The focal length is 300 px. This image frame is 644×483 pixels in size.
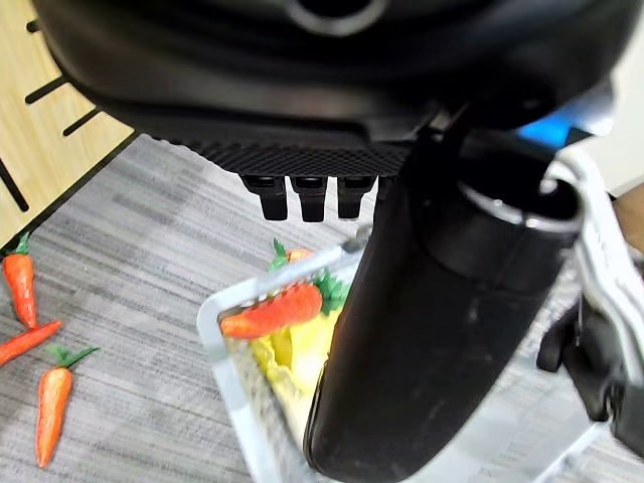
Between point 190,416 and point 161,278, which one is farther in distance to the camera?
point 161,278

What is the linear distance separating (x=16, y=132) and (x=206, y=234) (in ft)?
1.261

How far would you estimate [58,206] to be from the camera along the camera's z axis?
656 mm

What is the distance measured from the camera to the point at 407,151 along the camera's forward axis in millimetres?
64

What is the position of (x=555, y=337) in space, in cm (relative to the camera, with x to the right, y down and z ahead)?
(12.0, 4.6, 17.0)

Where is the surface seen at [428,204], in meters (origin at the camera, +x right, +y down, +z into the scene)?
(0.015, -0.008, 0.052)

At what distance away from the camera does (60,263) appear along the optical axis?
61.5 centimetres

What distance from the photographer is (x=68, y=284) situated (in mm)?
604

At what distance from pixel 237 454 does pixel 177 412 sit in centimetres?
14.1

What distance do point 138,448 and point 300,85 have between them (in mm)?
699

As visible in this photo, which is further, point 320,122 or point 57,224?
point 57,224

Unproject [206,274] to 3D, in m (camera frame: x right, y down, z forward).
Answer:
(-0.311, 0.048, 0.728)

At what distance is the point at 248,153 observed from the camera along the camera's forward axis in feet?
0.253

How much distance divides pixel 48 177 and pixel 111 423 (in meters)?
0.454

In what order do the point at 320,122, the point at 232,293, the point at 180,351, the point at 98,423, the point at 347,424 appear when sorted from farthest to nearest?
the point at 180,351
the point at 98,423
the point at 232,293
the point at 347,424
the point at 320,122

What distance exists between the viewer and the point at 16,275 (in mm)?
543

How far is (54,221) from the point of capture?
0.645 metres

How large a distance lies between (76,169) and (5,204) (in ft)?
0.508

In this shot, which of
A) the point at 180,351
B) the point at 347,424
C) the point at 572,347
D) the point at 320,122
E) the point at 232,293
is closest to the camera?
the point at 320,122

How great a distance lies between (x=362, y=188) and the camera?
13.5 cm

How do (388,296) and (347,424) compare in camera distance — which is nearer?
(388,296)

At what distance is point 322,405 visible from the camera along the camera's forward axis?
91mm

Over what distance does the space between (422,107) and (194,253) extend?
2.553ft
